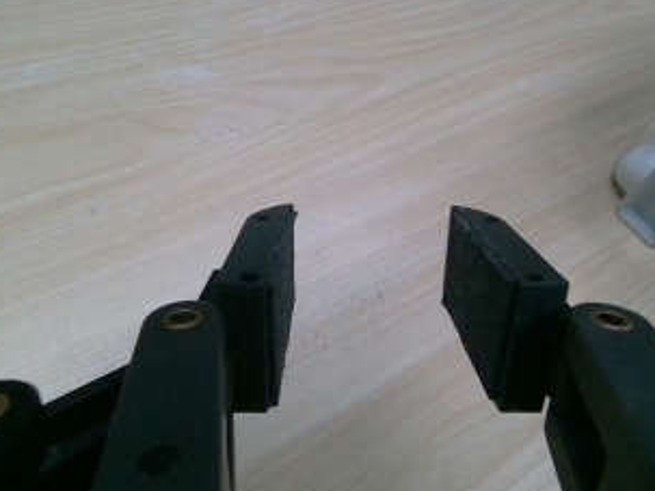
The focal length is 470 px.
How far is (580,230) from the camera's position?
0.663 feet

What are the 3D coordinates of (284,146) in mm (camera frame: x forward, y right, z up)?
(206, -19, 43)

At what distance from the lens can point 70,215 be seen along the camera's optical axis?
0.17 metres

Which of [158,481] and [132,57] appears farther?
[132,57]

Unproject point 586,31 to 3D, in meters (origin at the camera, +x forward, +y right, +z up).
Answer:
(0.302, 0.171, 0.141)

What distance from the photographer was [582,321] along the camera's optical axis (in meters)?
0.07

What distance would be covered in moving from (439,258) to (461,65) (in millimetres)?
133

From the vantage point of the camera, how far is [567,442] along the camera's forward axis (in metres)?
0.07

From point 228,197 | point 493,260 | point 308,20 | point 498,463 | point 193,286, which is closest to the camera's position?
point 493,260

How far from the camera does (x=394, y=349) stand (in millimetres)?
159

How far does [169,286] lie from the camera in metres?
0.16

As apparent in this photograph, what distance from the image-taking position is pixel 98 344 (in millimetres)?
148

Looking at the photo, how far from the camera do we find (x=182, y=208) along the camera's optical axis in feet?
0.59

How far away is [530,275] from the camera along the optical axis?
3.15 inches

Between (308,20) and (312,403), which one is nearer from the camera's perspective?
(312,403)

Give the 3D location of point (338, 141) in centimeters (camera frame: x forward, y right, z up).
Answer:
(21.1, 0.5, 4.7)

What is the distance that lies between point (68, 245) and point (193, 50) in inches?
4.73

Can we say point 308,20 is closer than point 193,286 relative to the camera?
No

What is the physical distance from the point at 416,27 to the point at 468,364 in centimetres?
20.5

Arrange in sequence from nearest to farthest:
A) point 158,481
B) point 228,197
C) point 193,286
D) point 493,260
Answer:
point 158,481
point 493,260
point 193,286
point 228,197

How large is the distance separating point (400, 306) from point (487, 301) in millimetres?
82

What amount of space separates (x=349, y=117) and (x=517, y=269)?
156mm

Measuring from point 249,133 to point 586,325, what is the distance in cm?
16.7
